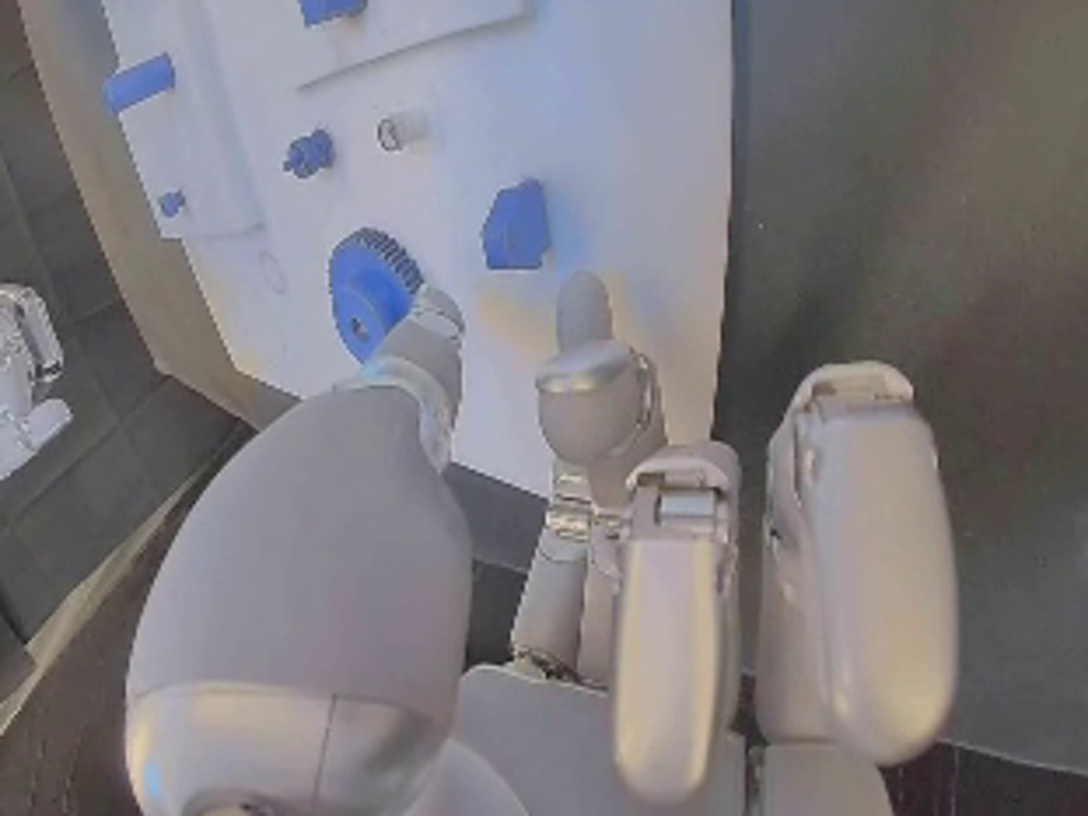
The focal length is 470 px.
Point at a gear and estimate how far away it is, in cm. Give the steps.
Location: (372, 295)
Opposite edges: (336, 323), (401, 245)
Size in pixels = √((401 - 336)² + (323 - 245)²) = 102 px
Physical size ≈ 4.4 cm
Distance from the camera = focal length × physical size / size in pixels = 470 × 4.4 / 102 = 20.3 cm
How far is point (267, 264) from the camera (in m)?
0.263
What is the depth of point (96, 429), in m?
0.959
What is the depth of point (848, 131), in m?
0.087
